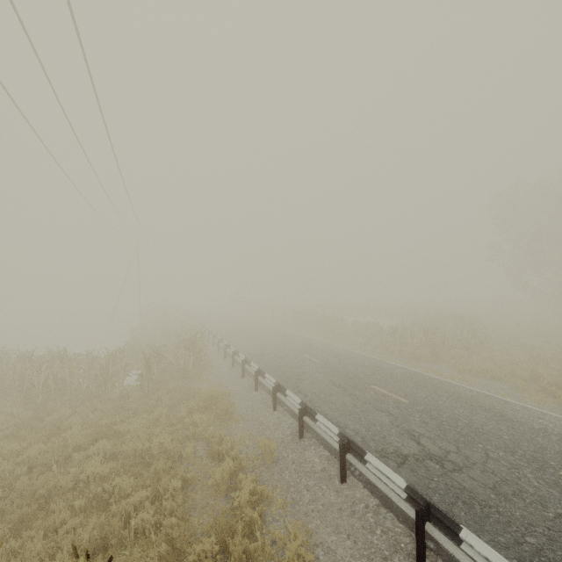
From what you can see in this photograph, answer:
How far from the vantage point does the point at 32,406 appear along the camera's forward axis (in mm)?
10211

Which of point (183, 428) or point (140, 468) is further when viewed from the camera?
point (183, 428)

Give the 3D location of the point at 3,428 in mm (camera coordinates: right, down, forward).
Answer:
(-8925, 4751, 9023)

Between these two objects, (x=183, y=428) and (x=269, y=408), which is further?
(x=269, y=408)

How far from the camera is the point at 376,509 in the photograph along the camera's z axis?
215 inches

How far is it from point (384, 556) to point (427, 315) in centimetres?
2851

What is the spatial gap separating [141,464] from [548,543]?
332 inches

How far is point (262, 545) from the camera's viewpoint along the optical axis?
15.3 feet

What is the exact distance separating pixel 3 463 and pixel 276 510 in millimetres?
7332

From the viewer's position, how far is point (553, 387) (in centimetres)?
1075

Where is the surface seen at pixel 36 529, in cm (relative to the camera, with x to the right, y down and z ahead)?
(-455, 463, 523)

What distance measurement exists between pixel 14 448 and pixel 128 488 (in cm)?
404

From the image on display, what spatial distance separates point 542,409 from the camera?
9602mm

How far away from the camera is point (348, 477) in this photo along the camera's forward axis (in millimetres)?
6395

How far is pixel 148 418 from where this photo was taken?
9.36m

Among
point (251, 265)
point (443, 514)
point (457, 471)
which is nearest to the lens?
point (443, 514)

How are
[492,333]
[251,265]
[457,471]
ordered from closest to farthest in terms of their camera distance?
[457,471] < [492,333] < [251,265]

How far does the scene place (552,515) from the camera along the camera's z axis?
4.96 m

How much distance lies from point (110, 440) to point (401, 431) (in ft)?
27.1

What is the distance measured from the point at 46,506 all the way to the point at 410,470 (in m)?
7.80

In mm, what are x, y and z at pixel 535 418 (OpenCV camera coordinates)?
(7782, 4207, 8602)

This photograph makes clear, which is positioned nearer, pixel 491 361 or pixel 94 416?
pixel 94 416
